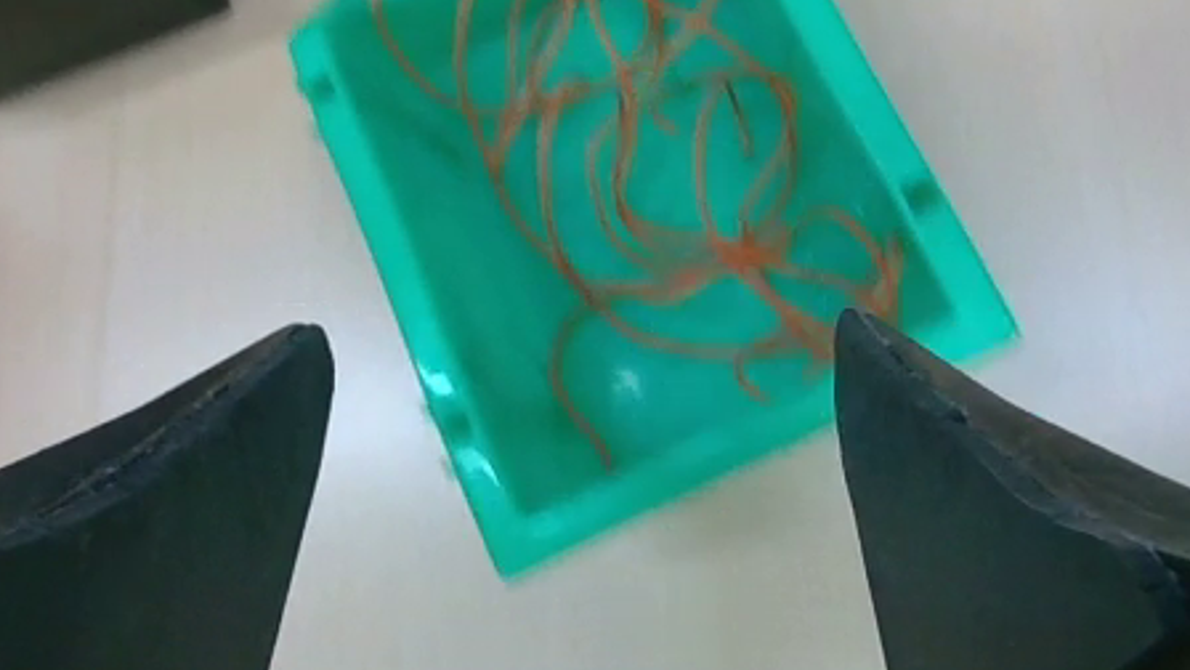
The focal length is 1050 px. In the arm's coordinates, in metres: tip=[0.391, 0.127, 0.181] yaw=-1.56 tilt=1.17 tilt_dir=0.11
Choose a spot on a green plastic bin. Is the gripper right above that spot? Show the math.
Green plastic bin: pixel (484, 307)
Spot straight below the gripper: (721, 428)
Error right in the picture ≈ -0.054 m
Error up in the picture ≈ 0.028 m
Picture right, in the arm's axes = (cos(yaw), sin(yaw)) = (cos(-1.56), sin(-1.56)) = (0.011, -1.000)
Picture up, in the arm's axes = (-sin(yaw), cos(yaw)) = (1.000, 0.011)
Move = error right × picture right + error up × picture up = -0.054 × (0.011, -1.000) + 0.028 × (1.000, 0.011) = (0.027, 0.054) m
New position = tip + move = (0.391, 0.127) + (0.027, 0.054) = (0.418, 0.181) m
Distance to move = √(0.027² + 0.054²) = 0.060 m
Lined up (within 0.02 m)? 0.060 ≥ 0.02, so no
